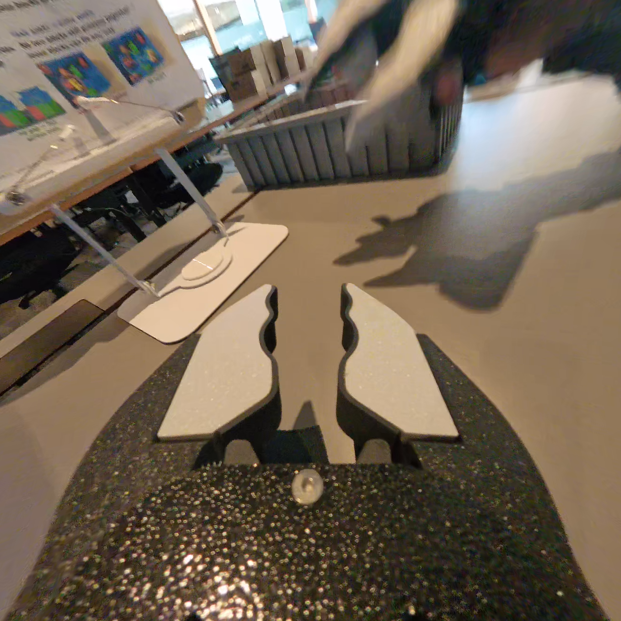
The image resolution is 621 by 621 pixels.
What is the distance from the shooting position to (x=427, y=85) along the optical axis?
6.62 inches

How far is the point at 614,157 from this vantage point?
0.916ft

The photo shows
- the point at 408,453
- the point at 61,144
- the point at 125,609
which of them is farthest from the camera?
the point at 61,144

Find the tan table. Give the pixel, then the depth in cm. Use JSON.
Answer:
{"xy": [504, 386], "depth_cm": 16.2}

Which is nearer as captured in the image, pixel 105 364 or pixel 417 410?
pixel 417 410

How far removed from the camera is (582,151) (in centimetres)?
30.2

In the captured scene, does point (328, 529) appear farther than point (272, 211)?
No

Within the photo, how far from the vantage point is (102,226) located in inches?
129.62

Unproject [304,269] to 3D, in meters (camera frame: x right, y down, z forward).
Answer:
(-0.007, -0.048, 0.305)

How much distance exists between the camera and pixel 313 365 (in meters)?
0.212

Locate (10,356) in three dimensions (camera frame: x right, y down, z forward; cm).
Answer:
(-41.8, 6.4, 36.3)

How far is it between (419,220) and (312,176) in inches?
10.11

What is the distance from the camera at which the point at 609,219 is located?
0.225 metres

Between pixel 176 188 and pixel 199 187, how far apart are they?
0.544 ft

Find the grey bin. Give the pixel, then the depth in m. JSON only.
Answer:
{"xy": [319, 151], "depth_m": 0.437}

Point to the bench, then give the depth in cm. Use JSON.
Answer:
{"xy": [504, 353], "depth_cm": 17.5}

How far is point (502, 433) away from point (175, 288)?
372 millimetres

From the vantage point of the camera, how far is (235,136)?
1.563 ft

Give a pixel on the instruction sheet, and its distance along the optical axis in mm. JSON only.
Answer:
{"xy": [84, 67], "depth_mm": 260}

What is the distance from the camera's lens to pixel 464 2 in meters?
0.144

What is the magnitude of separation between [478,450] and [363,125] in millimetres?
199
